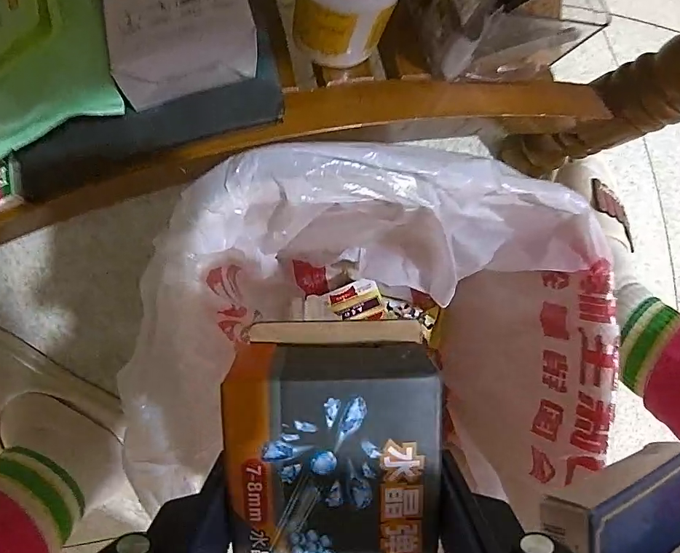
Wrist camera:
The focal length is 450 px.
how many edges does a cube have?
twelve edges
How far is the wooden shelf at column 412, row 105 from me, looking through this camera, in centimeters? Round it. Number only.
25
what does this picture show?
a gripper holds a dark and orange box with blue crystal-like pictures on it over a white plastic bag with red writing.
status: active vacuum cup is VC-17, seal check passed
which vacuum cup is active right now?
the active vacuum cup is VC-17.
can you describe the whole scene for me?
a black gripper is holding a printed box above an open white plastic bag that has some small packaging inside. someone in striped socks and light shoes has a foot on either side of the bag, on a pale speckled floor. behind it is a piece of wooden furniture with a white and yellow container and other items on it.
Can you measure the wooden shelf at column 412, row 105 to the bag at column 357, row 298, in centimeters? Round it. Number only.
17
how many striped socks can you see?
two
Find the depth of the bag at column 357, row 298. Use centimeters. Round it. Number only.
37
